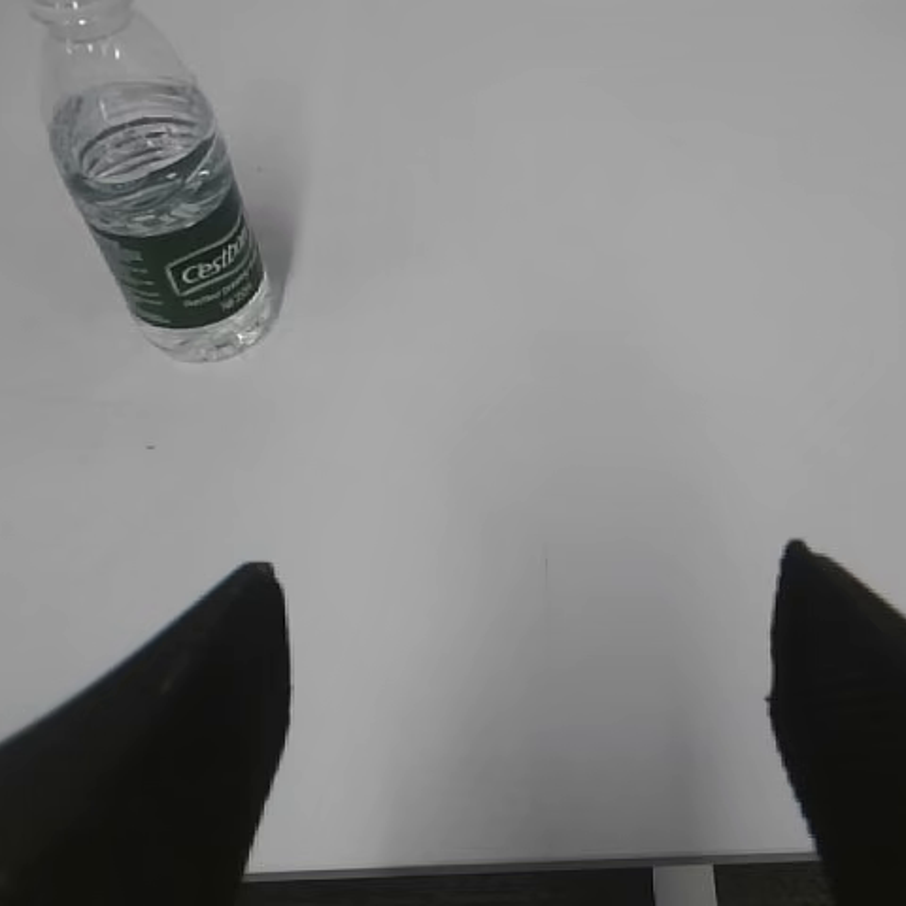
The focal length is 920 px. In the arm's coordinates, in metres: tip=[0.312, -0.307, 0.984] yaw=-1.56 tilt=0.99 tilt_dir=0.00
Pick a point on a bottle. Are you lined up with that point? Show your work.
Bottle: at (134, 140)
Spot straight below the gripper: (509, 852)
Offset right in the picture ≈ -0.133 m
Offset up in the picture ≈ 0.215 m
Picture right, in the arm's axes = (cos(yaw), sin(yaw)) = (cos(-1.56), sin(-1.56)) = (0.011, -1.000)
Picture up, in the arm's axes = (-sin(yaw), cos(yaw)) = (1.000, 0.011)
Move = offset right * picture right + offset up * picture up = -0.133 * (0.011, -1.000) + 0.215 * (1.000, 0.011) = (0.214, 0.135) m
Target = tip + move = (0.312, -0.307) + (0.214, 0.135) = (0.526, -0.172) m
Length of the move = sqrt(0.214^2 + 0.135^2) = 0.253 m
Lined up (within 0.02 m)? 0.253 >= 0.02, so no
